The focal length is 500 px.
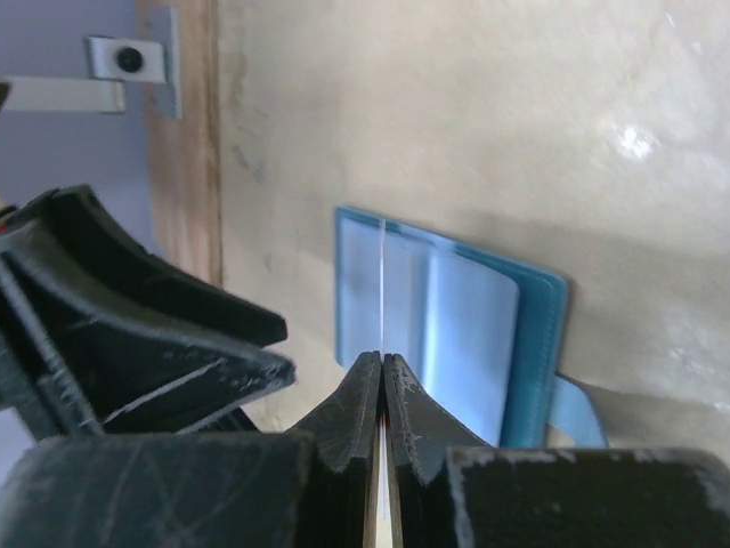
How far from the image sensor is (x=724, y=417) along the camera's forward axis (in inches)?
5.62

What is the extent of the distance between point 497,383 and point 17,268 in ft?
0.603

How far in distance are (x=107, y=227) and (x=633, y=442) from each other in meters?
0.235

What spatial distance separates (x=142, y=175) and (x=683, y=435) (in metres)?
0.703

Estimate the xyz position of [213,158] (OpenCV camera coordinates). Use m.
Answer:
(-0.137, -0.105, 0.459)

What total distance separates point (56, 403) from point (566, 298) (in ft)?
0.646

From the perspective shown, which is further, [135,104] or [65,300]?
[135,104]

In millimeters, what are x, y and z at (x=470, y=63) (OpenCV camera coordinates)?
(44, -88, 204)

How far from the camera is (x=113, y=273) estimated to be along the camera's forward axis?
0.763 feet

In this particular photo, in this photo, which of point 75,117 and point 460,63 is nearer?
point 460,63

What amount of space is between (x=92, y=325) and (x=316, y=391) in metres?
0.206

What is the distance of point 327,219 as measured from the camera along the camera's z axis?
32.0cm

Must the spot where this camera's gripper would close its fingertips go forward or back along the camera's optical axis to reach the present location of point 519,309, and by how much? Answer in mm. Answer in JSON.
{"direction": "forward", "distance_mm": 49}

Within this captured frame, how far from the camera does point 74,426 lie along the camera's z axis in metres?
0.194

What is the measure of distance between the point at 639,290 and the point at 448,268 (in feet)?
0.277

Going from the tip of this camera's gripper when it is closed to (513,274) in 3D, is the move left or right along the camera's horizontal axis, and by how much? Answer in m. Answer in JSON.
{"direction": "right", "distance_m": 0.054}

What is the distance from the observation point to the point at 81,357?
0.623 ft

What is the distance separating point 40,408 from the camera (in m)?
0.189

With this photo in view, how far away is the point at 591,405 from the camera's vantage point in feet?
0.586

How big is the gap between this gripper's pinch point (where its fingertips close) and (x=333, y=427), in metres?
0.063

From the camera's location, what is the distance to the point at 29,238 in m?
0.172

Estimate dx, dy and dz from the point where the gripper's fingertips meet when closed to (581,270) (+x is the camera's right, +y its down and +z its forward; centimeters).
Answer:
(7.3, -3.0, 2.9)

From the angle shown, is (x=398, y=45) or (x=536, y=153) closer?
(x=536, y=153)

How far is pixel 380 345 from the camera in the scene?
27.4 centimetres

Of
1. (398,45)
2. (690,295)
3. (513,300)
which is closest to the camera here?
(690,295)

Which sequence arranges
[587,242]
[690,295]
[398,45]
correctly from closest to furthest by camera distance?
[690,295] < [587,242] < [398,45]

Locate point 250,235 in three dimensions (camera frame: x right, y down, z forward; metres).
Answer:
(-0.097, -0.032, 0.428)
